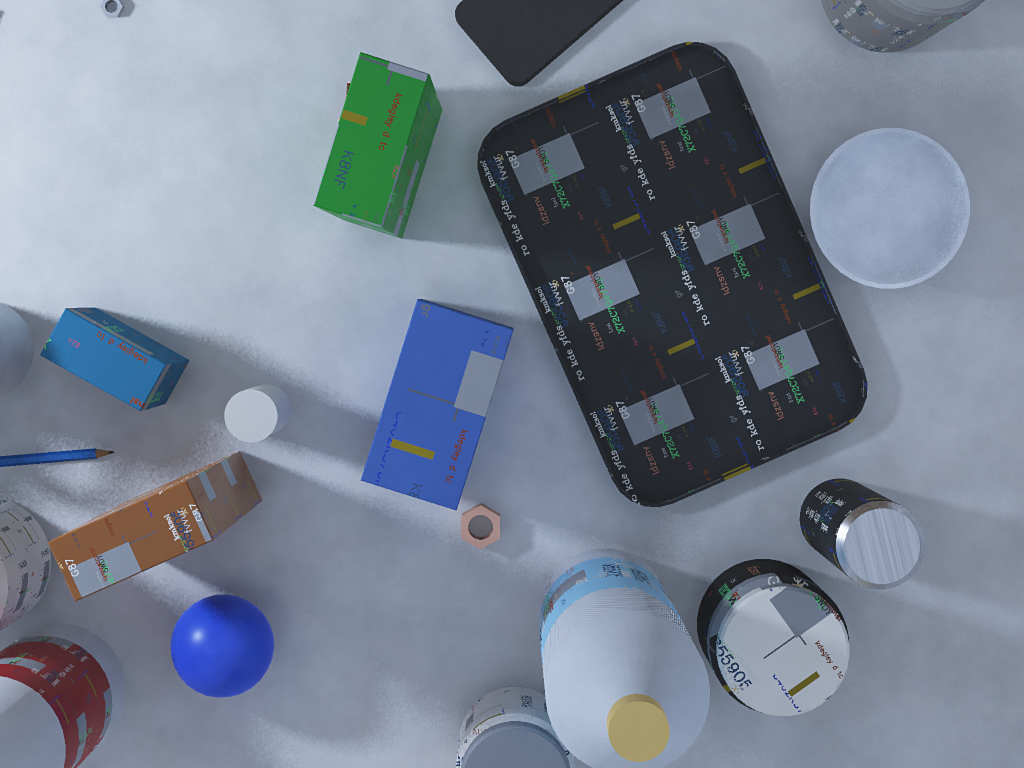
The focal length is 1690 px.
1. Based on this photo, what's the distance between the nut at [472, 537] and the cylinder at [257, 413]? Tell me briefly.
Around 7 inches.
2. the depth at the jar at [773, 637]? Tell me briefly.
About 41 inches.
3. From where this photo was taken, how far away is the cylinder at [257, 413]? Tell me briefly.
42 inches, roughly.
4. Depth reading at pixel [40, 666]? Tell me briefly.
Maybe 40 inches.
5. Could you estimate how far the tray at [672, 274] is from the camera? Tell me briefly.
Somewhere near 44 inches.
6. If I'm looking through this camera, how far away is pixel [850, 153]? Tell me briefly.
Pixel [850, 153] sits about 43 inches away.
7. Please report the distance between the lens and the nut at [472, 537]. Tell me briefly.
Maybe 44 inches.
